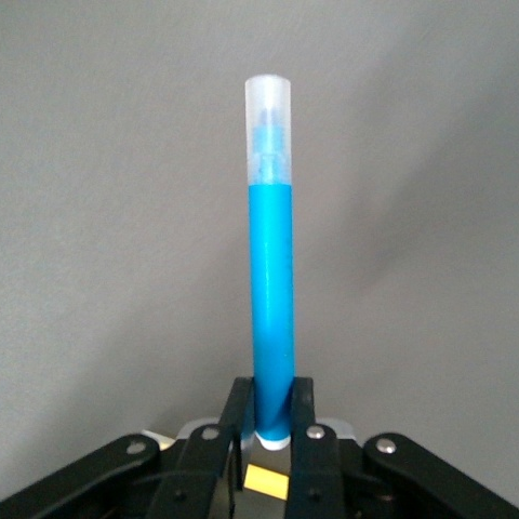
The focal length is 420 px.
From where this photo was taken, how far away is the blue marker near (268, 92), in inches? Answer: That's 5.3 inches.
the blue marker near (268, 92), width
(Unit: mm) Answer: About 14 millimeters, judging by the image.
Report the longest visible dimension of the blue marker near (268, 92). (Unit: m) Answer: 0.128 meters end to end.
